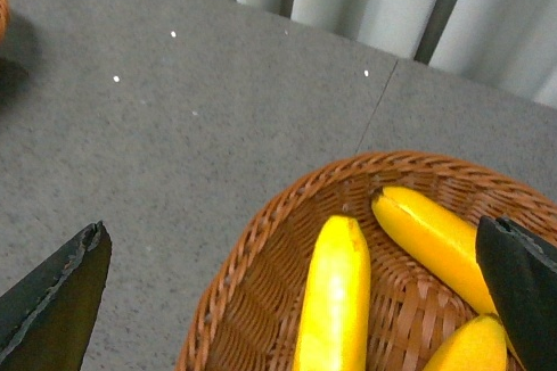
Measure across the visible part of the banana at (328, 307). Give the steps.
True size ≈ 3.7 cm
Edges: (303, 304), (368, 312)
Size in the image = √((368 − 303)² + (312 − 304)²) = 65 px
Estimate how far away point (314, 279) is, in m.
0.271
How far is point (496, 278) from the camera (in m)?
0.098
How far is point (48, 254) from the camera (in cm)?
33.0
